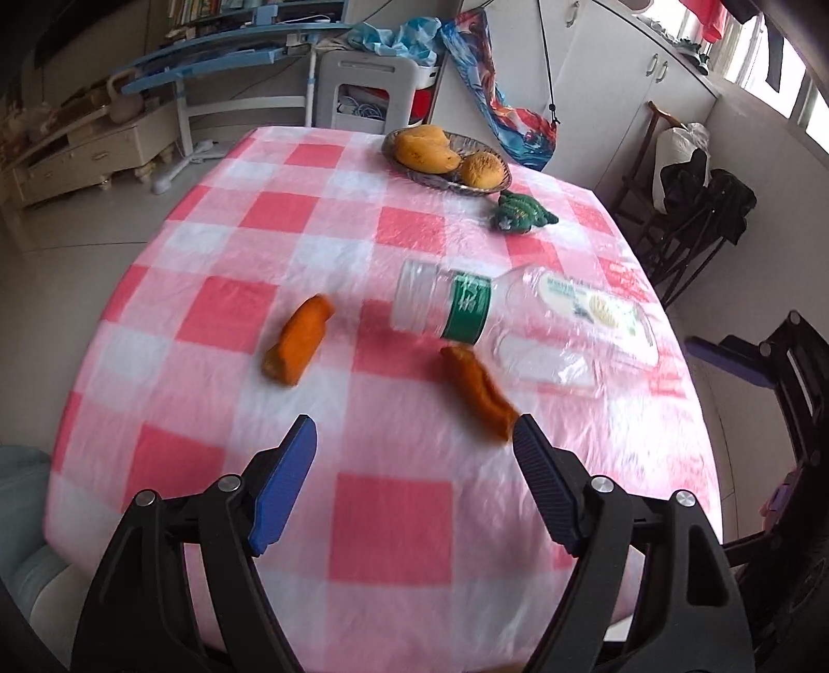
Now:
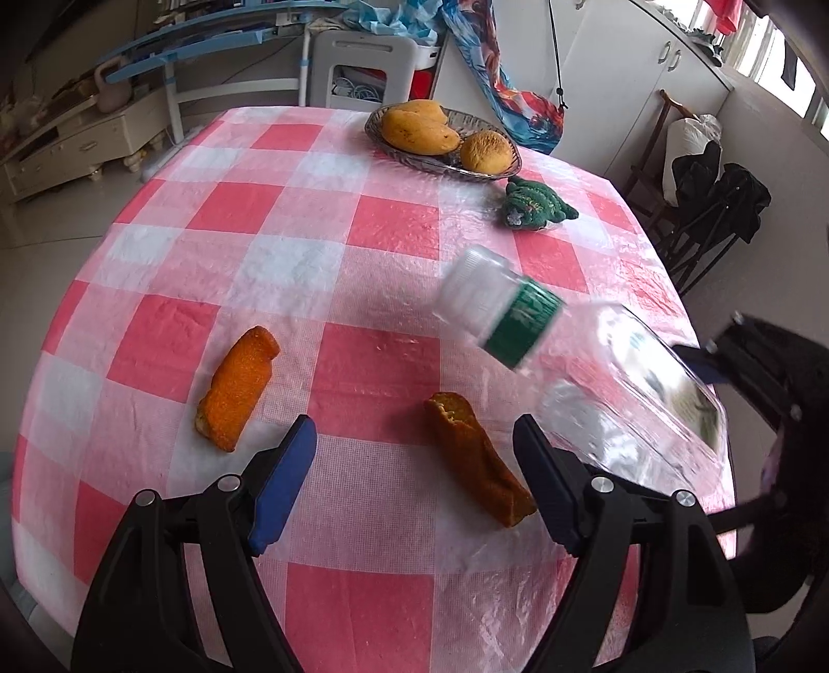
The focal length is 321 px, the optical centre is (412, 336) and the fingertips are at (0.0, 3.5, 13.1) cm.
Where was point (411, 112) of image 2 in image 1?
[419, 137]
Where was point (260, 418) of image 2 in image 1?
[317, 362]
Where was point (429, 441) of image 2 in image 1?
[444, 379]
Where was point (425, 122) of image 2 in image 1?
[431, 146]
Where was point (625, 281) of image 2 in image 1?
[601, 273]
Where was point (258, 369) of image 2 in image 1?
[317, 326]
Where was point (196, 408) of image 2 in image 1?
[264, 356]
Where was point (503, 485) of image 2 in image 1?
[502, 408]
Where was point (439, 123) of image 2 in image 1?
[443, 146]
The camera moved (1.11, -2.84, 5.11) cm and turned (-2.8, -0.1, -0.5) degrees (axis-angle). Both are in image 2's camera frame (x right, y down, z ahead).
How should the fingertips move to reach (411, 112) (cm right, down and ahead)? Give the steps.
In image 1: (419, 137)
Lens distortion: too large to triangulate
Estimated depth ≈ 22.9 cm
Right of the camera ≈ -0.1 cm
Down from the camera ≈ -19.5 cm
From the fingertips = (right, down, depth) - fingertips = (-0.1, -19.5, 22.9) - (0.0, 3.5, 13.1) = (-0.1, -23.0, 9.8) cm
Would closing now pinch that exact spot? no
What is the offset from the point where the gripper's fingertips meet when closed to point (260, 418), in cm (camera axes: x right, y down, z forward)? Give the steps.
In image 1: (317, 362)
Lens distortion: too large to triangulate
Estimated depth ≈ 12.0 cm
Right of the camera ≈ -6.4 cm
Down from the camera ≈ 3.4 cm
From the fingertips = (right, down, depth) - fingertips = (-6.4, 3.4, 12.0) - (0.0, 3.5, 13.1) = (-6.4, -0.1, -1.1) cm
Would closing now pinch that exact spot? no
